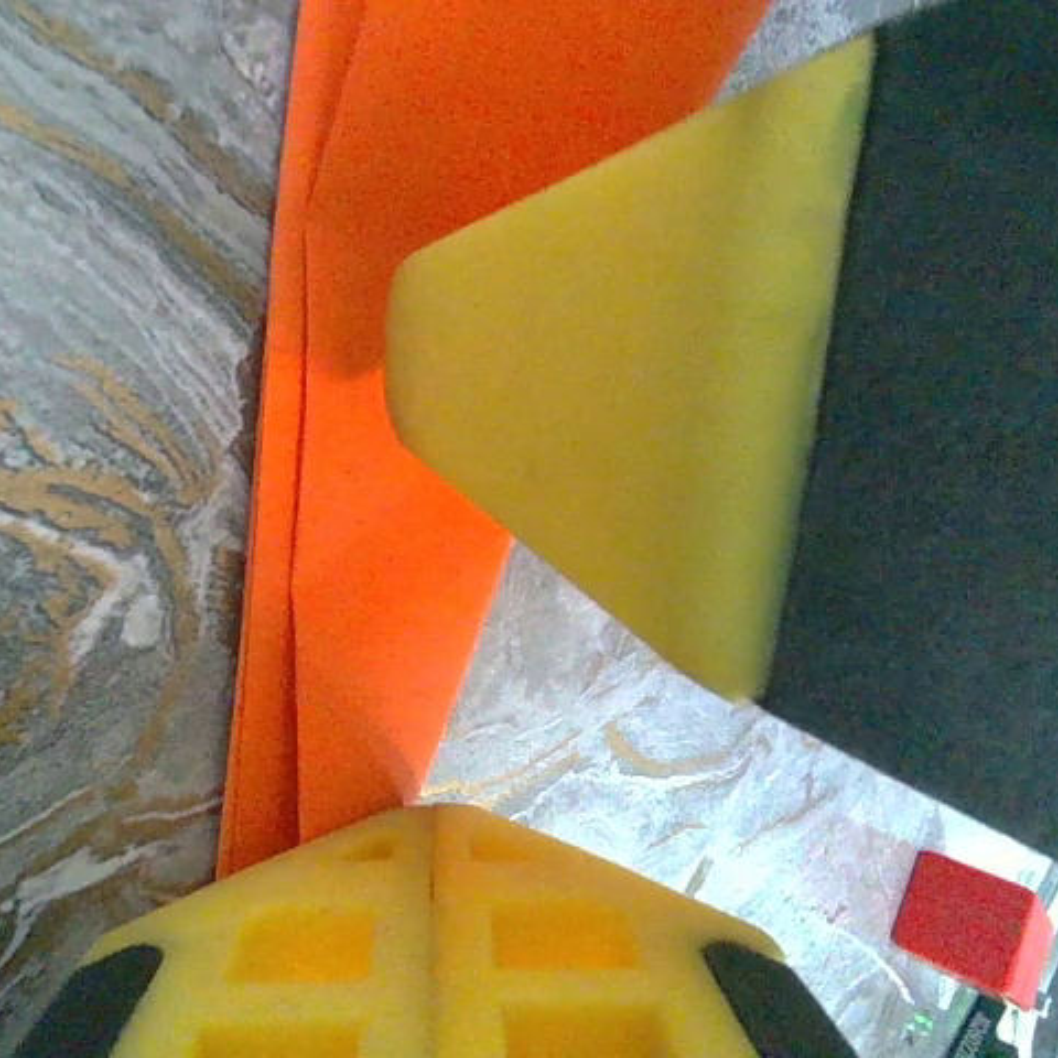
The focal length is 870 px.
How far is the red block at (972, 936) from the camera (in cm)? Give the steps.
Physical span ≈ 3.0 cm
Edges: (957, 977), (996, 878)
Apparent span = √((996 − 957)² + (977 − 878)²) = 106 px
Depth = focal length × physical span ÷ apparent span = 870 × 3.0 ÷ 106 = 24.6 cm
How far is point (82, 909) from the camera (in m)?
0.072
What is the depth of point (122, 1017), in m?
0.055
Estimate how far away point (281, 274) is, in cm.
7.4
